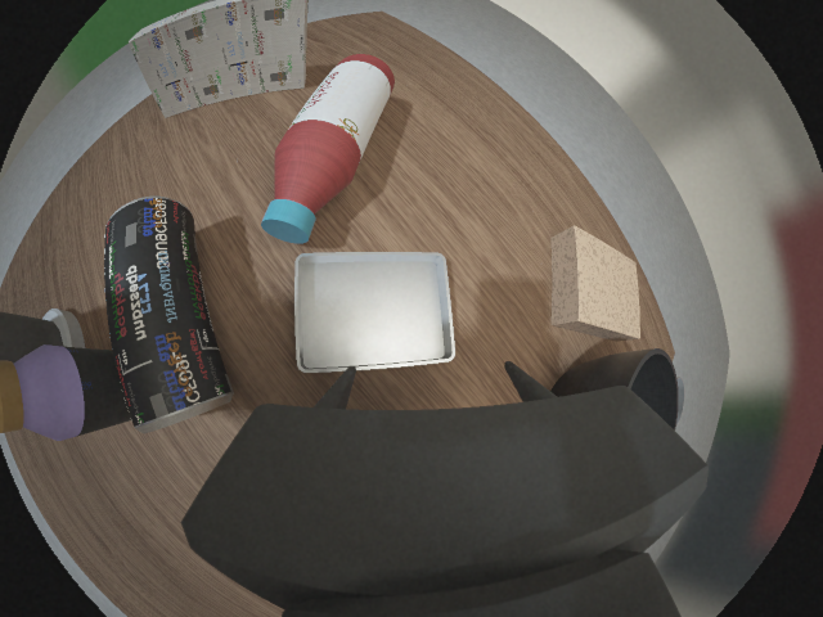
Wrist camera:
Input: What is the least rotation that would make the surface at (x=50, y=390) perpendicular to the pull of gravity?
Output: 66°
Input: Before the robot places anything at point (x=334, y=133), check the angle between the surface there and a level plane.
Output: 24°
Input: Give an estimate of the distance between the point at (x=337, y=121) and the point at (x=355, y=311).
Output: 120 millimeters
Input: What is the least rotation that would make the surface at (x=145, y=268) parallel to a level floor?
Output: 30°
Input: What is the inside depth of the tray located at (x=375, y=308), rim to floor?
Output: 13 millimeters
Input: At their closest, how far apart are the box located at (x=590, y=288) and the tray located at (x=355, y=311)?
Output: 99 millimeters
